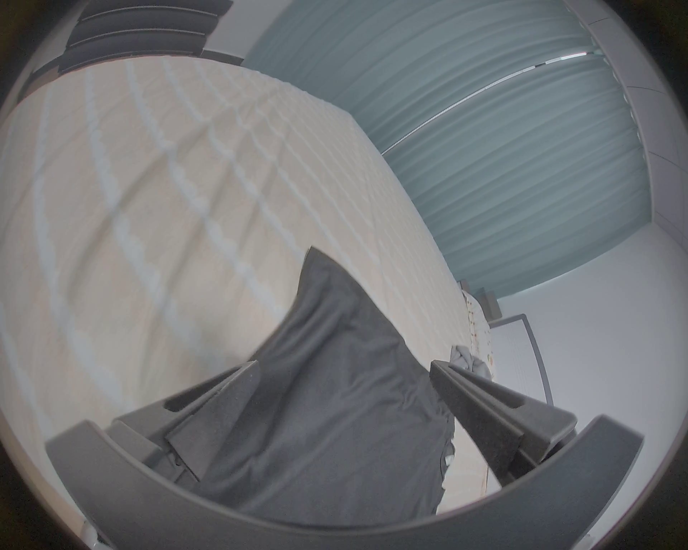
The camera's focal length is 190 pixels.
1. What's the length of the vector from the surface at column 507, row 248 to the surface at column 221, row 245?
about 186.6 cm
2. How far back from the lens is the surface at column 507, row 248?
about 124.6 cm
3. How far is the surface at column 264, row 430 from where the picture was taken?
about 11.8 cm
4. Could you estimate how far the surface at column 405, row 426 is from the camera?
about 25.3 cm
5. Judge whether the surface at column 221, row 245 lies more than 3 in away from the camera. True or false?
true
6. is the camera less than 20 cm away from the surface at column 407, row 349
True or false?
false
